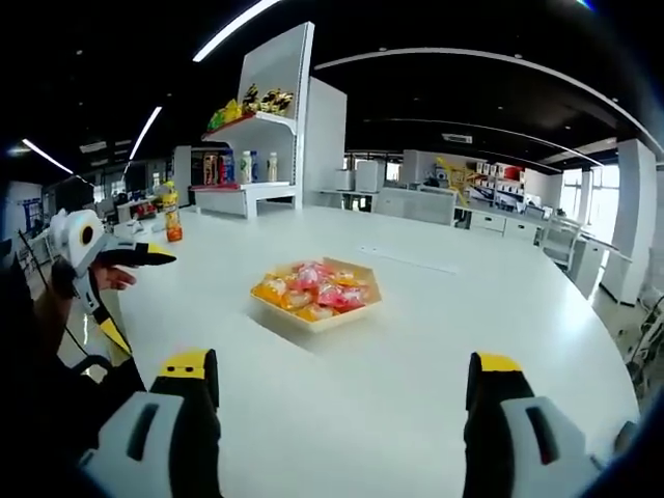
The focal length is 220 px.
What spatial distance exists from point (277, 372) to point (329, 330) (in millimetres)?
99

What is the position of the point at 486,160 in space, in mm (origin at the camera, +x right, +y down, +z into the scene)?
(4435, -2753, 5206)

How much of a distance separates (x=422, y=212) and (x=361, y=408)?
106.5 centimetres

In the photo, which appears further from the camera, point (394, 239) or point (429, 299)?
point (394, 239)

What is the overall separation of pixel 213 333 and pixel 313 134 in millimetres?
2942

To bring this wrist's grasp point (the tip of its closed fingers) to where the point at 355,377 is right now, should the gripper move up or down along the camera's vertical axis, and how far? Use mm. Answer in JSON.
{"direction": "down", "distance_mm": 85}

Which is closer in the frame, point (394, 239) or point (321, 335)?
point (321, 335)

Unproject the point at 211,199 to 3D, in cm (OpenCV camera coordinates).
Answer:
(-73.4, -28.4, 105.1)

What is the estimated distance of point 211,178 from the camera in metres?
1.21

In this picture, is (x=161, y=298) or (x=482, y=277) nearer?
(x=161, y=298)

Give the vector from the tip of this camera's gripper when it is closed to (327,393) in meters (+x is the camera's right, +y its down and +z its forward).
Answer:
(-0.026, 0.092, 0.061)

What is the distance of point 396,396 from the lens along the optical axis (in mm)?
183

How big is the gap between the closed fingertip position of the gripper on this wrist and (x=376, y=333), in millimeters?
173

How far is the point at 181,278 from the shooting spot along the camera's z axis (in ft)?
1.28

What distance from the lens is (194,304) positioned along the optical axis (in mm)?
310

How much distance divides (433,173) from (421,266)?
6613 millimetres

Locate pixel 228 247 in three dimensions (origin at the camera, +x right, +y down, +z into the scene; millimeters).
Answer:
(-342, -8, 602)

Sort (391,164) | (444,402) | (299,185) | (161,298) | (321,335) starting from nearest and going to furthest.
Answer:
(444,402) < (321,335) < (161,298) < (299,185) < (391,164)

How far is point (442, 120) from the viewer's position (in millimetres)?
3986

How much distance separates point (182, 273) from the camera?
414 millimetres

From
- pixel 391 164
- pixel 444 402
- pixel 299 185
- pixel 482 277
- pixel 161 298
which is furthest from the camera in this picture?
pixel 391 164

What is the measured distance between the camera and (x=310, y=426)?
148 mm

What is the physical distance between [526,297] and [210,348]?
0.60 meters

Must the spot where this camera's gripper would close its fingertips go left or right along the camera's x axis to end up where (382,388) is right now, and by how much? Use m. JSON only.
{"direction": "right", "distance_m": 0.032}

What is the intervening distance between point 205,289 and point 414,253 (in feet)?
1.76

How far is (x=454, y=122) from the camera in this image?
391.4 cm

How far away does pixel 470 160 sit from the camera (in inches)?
214.82
